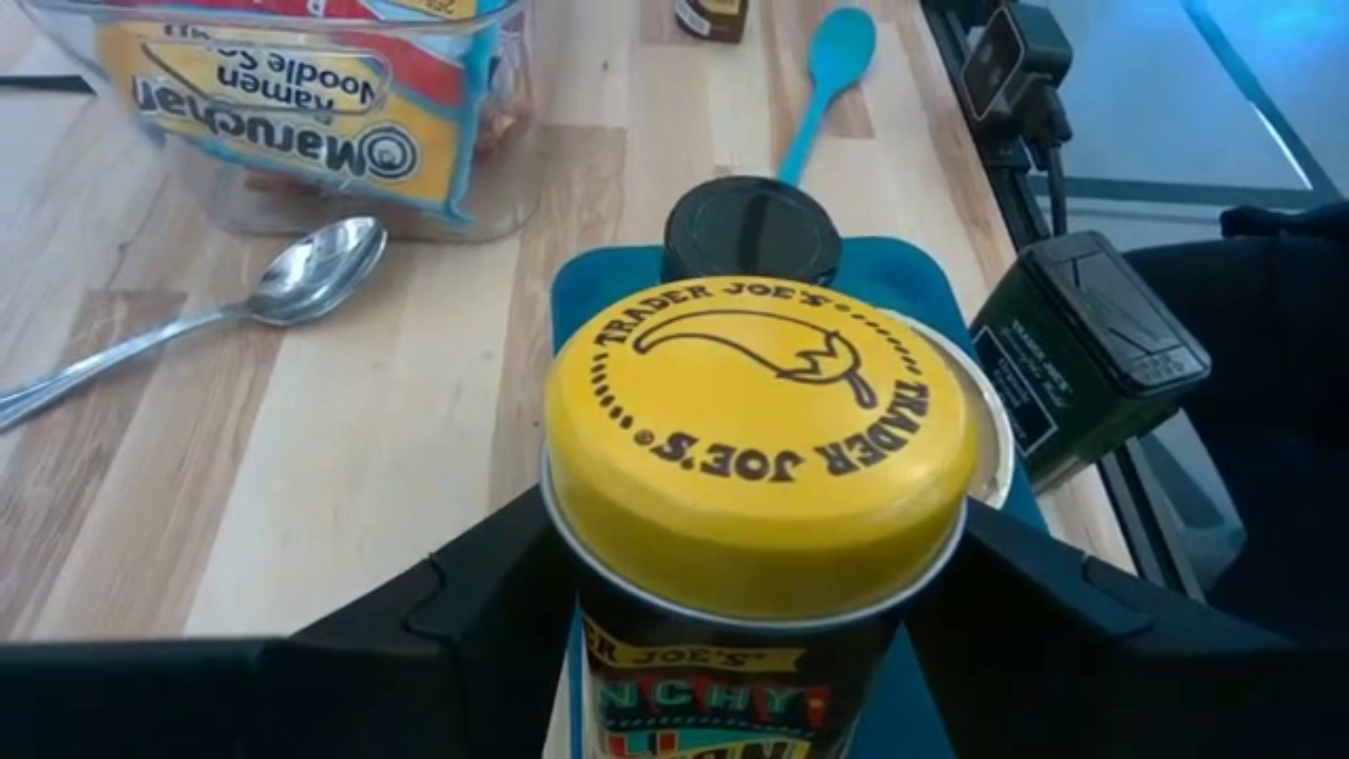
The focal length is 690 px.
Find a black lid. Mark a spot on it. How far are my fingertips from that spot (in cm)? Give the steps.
Where the fingertips would meet: at (742, 505), depth ≈ 11.0 cm
Black lid: at (747, 224), depth ≈ 17.2 cm
Ahead = object depth − fingertip depth = 17.2 − 11.0 = 6.2 cm
Right of the fingertips ≈ 0.7 cm
Down from the fingertips ≈ -6.0 cm
Total distance = √(ahead² + right² + down²) = √(6.2² + 0.7² + (-6.0)²) = 8.7 cm
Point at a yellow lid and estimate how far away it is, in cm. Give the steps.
Position in the image: (761, 420)
Opposite edges: (549, 449), (974, 449)
Apparent size = 974 − 549 = 425 px
Actual size ≈ 4.4 cm
Distance from the camera = focal length × actual size / apparent size = 690 × 4.4 / 425 = 7.1 cm
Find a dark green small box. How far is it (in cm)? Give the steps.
Position in the image: (1092, 361)
Opposite edges: (1022, 256), (1129, 435)
Apparent size = √((1129 − 1022)² + (435 − 256)²) = 209 px
Actual size ≈ 6.3 cm
Distance from the camera = focal length × actual size / apparent size = 690 × 6.3 / 209 = 20.8 cm
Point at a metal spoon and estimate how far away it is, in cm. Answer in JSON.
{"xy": [321, 270], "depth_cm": 26.8}
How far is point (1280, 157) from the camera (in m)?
1.801
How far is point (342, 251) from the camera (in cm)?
26.9
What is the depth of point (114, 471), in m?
0.235
